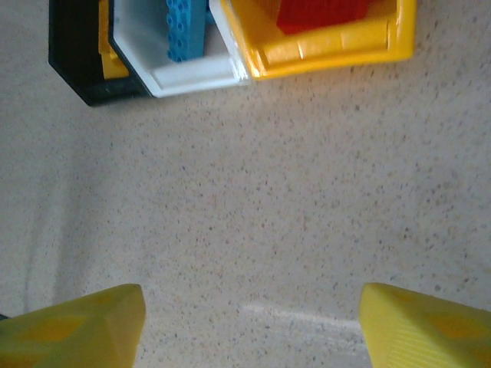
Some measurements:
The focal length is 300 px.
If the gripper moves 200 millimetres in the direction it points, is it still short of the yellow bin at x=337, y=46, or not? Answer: nope
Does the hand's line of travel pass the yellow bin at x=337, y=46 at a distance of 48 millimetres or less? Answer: nope
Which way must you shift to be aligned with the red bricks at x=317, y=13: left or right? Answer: right
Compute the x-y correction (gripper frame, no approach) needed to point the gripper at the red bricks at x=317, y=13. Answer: right 5.2 centimetres, up 9.1 centimetres
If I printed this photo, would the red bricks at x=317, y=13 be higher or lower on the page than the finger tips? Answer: higher
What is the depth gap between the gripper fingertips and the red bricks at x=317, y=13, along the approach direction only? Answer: around 19.4 centimetres
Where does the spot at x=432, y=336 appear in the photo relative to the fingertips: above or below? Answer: below
